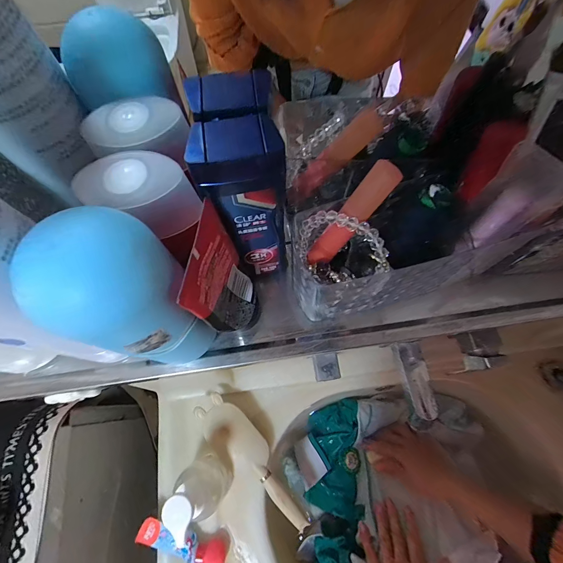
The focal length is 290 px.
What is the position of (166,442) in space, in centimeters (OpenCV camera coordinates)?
(-19.2, 26.9, 49.2)

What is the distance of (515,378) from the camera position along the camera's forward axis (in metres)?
0.53

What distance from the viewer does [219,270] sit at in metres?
0.17

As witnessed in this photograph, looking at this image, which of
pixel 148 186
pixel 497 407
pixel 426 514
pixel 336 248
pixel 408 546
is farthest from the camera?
pixel 497 407

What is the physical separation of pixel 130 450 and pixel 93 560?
155mm

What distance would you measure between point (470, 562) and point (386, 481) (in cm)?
14.2

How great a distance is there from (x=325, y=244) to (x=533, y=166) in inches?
4.38

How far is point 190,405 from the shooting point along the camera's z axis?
0.51m

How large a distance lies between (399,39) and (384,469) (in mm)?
732

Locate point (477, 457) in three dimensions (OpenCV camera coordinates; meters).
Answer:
(0.372, 0.335, 0.559)

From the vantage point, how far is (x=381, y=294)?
0.656 ft

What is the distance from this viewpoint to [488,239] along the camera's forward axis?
174 millimetres

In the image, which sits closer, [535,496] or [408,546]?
[408,546]

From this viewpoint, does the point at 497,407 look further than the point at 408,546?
Yes

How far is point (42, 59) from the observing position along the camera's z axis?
148 millimetres

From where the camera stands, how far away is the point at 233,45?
0.51 meters

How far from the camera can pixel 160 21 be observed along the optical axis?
5.374ft

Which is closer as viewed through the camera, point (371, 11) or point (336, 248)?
point (336, 248)

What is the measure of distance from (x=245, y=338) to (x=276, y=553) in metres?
0.44

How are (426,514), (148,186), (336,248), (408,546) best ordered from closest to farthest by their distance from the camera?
1. (148,186)
2. (336,248)
3. (408,546)
4. (426,514)

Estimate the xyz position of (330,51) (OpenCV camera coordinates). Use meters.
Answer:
(0.093, -0.436, 0.559)

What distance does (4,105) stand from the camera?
0.14 m

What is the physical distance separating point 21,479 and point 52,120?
15.61 inches
